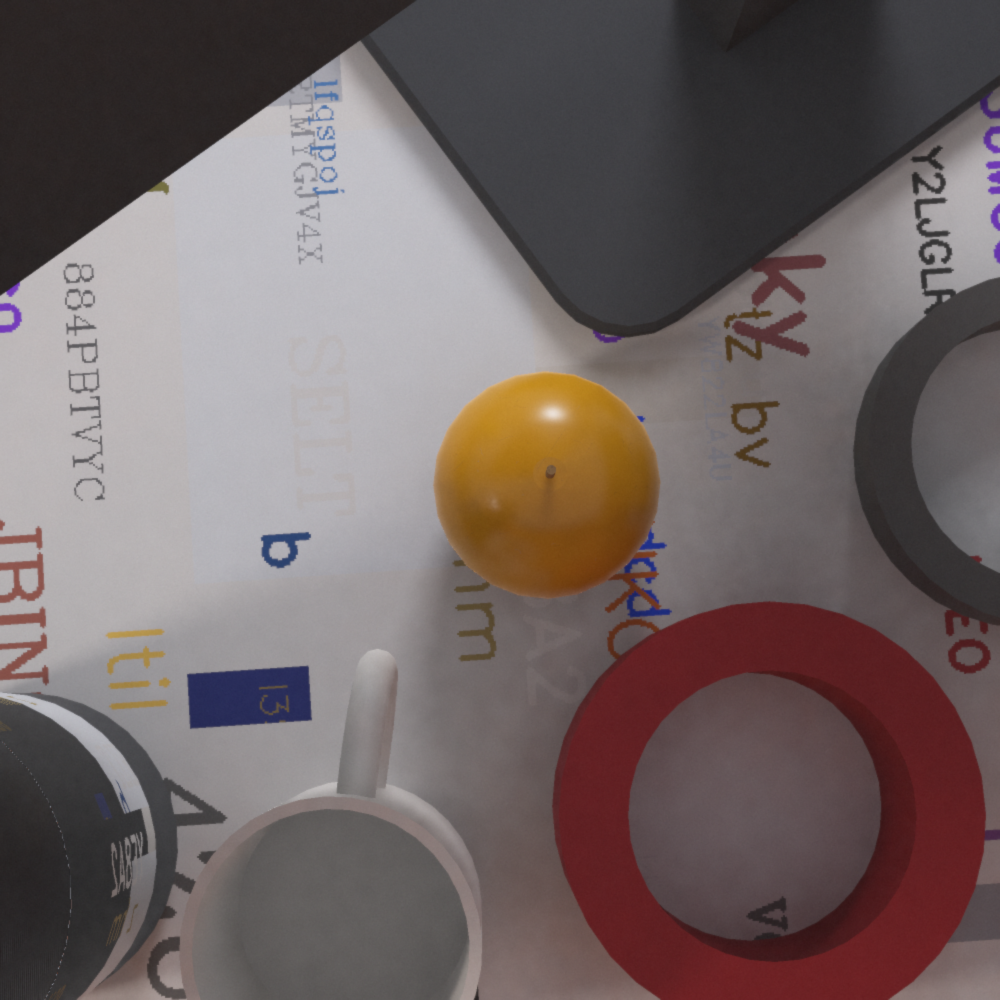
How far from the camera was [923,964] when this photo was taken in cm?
54.0

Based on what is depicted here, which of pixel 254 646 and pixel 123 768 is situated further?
pixel 254 646

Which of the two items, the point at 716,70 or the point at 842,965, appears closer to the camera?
the point at 842,965

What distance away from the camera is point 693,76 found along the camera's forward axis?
0.601 m

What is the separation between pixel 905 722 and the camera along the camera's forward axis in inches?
21.50

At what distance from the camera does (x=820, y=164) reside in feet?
1.966

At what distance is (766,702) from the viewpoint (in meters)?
0.594

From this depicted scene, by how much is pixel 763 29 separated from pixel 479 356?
0.126 meters

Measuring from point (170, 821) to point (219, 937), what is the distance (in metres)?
0.050

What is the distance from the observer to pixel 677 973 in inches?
21.23

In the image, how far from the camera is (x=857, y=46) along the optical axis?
0.603 meters

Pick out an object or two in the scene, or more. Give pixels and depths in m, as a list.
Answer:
- mug (340, 886): 0.584 m

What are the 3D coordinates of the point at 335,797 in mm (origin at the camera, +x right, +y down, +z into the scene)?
(-39, 71, 493)

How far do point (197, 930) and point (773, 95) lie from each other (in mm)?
288

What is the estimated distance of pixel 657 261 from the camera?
0.596m

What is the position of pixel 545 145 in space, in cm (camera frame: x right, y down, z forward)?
(1.3, -10.3, 59.9)

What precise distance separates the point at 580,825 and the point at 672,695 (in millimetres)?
42
